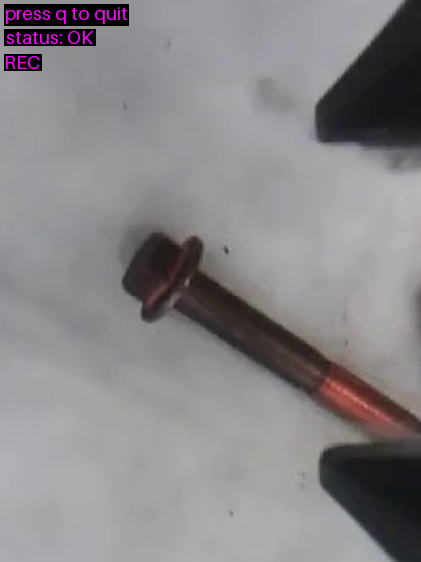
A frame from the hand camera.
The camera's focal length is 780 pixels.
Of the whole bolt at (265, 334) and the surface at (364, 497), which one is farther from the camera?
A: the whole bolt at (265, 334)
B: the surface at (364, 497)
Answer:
A
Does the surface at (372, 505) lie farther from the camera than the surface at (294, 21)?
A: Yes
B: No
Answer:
B
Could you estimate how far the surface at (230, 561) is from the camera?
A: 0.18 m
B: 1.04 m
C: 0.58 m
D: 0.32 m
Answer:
A
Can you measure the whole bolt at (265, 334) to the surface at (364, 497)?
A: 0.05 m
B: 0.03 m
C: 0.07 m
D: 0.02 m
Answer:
C
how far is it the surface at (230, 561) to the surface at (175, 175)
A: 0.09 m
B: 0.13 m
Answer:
A
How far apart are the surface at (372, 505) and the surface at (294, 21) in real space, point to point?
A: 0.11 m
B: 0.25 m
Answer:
A
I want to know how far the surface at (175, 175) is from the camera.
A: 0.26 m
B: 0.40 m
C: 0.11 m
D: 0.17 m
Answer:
D
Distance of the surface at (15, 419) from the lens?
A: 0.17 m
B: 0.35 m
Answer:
A
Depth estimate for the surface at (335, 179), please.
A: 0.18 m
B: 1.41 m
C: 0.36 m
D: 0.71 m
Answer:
A
